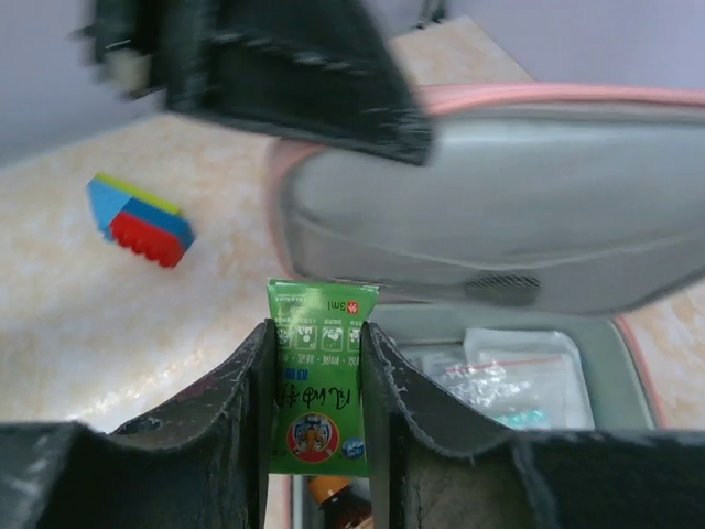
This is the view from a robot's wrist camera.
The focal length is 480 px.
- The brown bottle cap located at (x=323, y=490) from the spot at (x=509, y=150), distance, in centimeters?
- 26.1 cm.
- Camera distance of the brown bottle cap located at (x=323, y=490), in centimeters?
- 32.5 cm.
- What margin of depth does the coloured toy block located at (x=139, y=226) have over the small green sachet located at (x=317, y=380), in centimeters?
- 29.2 cm.
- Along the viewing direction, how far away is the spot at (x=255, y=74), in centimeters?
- 13.7 cm.
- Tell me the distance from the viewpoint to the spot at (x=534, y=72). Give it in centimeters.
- 61.8 cm.
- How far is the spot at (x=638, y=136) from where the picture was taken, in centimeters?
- 17.0 cm.
